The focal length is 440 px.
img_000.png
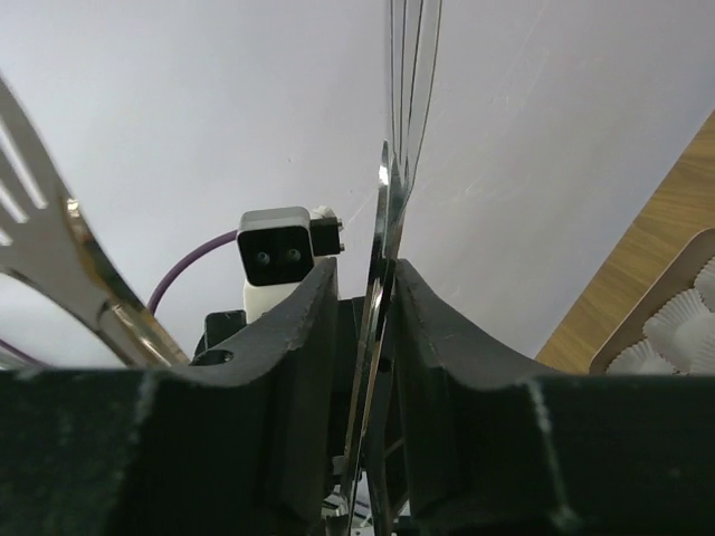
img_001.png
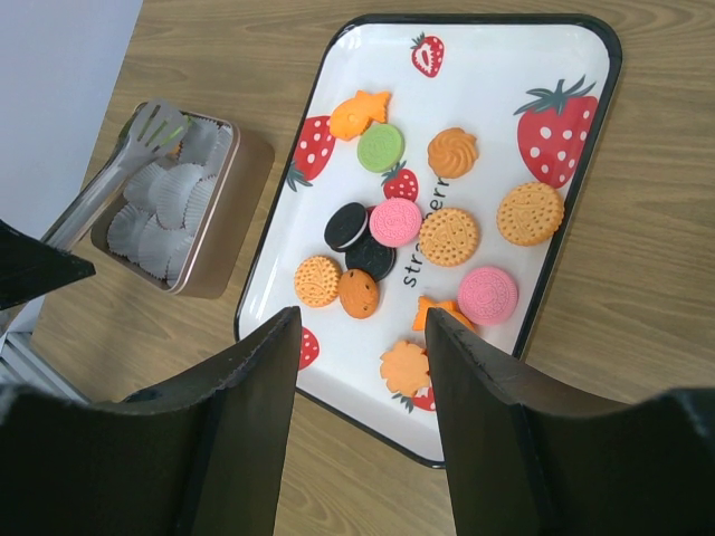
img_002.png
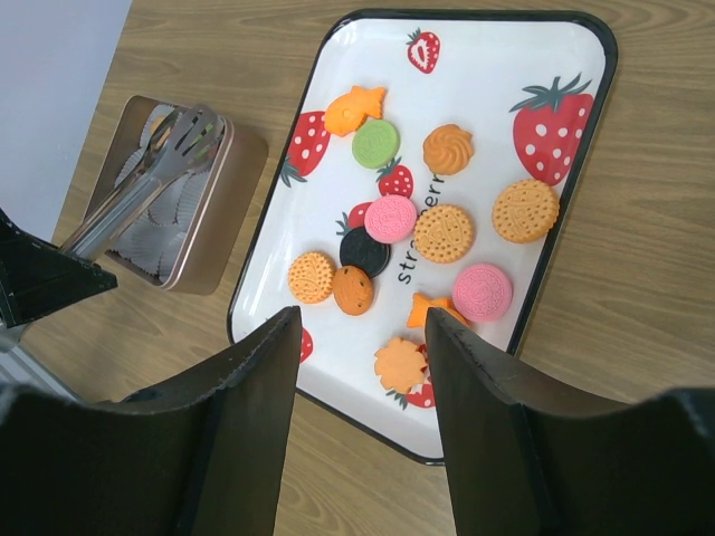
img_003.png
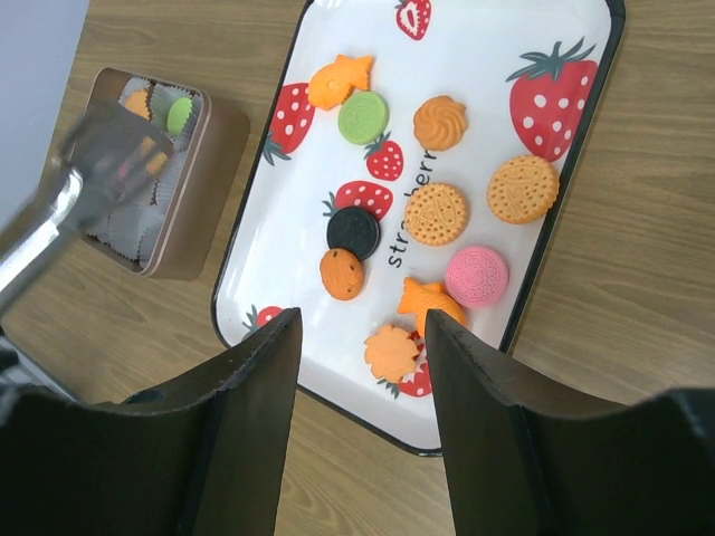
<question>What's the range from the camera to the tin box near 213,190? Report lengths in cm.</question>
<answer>42 cm.</answer>
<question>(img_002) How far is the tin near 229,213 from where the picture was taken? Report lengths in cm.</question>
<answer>44 cm.</answer>
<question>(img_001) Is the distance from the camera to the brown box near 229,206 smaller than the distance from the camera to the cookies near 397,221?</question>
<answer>Nope.</answer>
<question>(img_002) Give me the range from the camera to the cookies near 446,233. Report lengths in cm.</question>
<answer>34 cm.</answer>
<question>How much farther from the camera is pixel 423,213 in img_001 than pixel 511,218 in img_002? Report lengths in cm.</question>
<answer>5 cm.</answer>
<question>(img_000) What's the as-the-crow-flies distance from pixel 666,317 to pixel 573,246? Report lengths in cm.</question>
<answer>17 cm.</answer>
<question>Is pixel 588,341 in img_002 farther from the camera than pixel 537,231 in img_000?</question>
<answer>Nope.</answer>
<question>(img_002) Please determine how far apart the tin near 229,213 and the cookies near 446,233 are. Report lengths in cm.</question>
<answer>23 cm.</answer>
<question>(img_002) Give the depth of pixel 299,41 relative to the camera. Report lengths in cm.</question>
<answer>46 cm.</answer>
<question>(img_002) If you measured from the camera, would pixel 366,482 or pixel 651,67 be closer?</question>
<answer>Pixel 651,67.</answer>
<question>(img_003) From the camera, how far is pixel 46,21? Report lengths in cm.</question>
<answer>59 cm.</answer>
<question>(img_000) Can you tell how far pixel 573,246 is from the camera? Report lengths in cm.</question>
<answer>62 cm.</answer>
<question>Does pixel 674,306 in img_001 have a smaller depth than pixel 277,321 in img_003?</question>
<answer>Nope.</answer>
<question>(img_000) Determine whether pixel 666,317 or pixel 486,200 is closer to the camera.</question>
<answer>Pixel 666,317.</answer>
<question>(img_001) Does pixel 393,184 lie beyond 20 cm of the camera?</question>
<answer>Yep.</answer>
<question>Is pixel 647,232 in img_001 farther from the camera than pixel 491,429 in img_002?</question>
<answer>Yep.</answer>
